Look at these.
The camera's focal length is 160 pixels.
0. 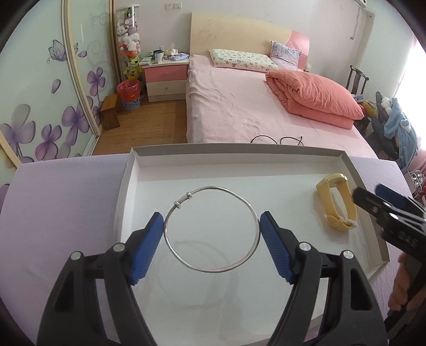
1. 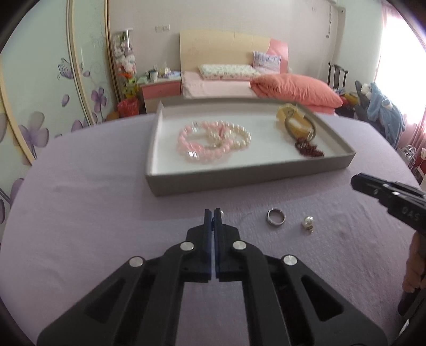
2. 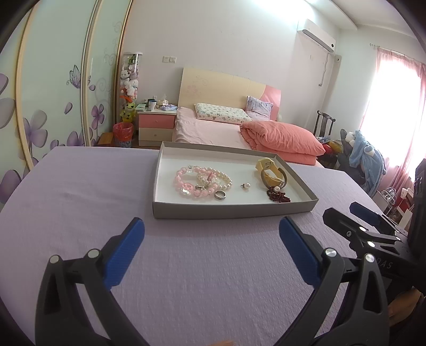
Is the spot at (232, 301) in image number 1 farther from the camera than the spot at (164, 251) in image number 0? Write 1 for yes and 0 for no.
0

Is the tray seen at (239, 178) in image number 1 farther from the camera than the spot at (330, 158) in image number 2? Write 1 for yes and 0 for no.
0

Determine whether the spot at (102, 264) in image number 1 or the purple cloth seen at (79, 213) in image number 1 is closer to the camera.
the spot at (102, 264) in image number 1

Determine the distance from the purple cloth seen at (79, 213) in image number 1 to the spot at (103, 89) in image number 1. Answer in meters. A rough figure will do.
~1.83 m

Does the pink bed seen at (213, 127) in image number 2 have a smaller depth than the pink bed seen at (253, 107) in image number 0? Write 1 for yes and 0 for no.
0

